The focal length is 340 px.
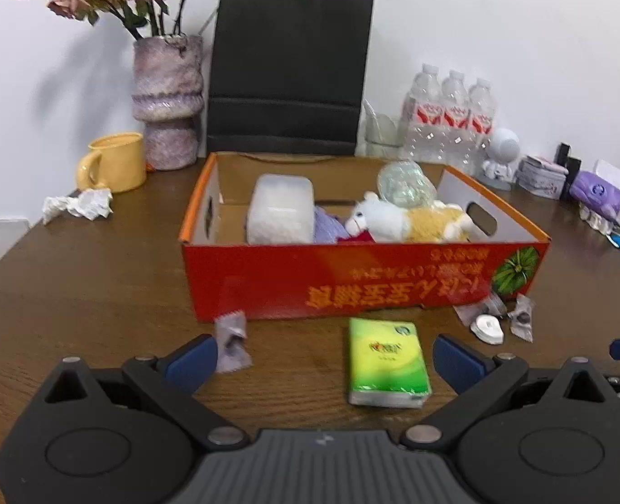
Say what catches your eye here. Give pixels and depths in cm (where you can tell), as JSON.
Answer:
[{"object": "red cardboard box", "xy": [350, 274], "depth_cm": 24.5}, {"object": "plush toy", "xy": [411, 220], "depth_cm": 31.6}, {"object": "green tissue pack", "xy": [389, 360], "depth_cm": 20.7}, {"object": "crumpled clear bottle", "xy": [402, 184]}, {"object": "small wrapped sweet", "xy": [233, 342], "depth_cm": 22.6}, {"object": "white plastic tub", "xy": [281, 208], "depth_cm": 32.6}]

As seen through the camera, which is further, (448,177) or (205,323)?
(448,177)

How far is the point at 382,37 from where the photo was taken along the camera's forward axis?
55.2cm

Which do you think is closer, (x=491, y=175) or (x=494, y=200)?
(x=494, y=200)

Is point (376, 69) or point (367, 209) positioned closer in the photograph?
point (367, 209)

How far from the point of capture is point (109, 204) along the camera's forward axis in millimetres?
424

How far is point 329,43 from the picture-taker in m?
0.463

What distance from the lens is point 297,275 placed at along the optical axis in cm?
23.8

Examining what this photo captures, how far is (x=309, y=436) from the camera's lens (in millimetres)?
59

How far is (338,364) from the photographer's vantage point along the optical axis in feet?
0.748

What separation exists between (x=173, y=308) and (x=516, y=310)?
31.0 cm

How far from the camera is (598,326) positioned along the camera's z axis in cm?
26.7

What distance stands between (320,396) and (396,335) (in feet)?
0.223

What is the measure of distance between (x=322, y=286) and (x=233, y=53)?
1.401 feet

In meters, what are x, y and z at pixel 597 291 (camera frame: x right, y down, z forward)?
(0.380, 0.052, 0.326)

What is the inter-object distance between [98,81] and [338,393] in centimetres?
73.5

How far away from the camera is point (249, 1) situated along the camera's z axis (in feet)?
1.395

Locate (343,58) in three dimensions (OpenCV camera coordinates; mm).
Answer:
(51, -308, 474)
